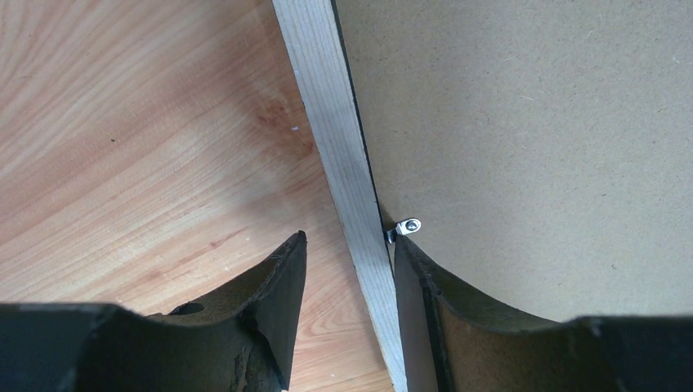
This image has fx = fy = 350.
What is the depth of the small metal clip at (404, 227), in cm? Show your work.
Physical size ~ 1.6 cm
Edges: (386, 237), (418, 220)
Size in pixels = sqrt((418 - 386)**2 + (237 - 220)**2) = 36 px
Depth = focal length * physical size / size in pixels = 350 * 1.6 / 36 = 15.6 cm
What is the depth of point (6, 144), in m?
0.128
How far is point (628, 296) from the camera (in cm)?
18.9
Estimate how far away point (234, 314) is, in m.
0.067
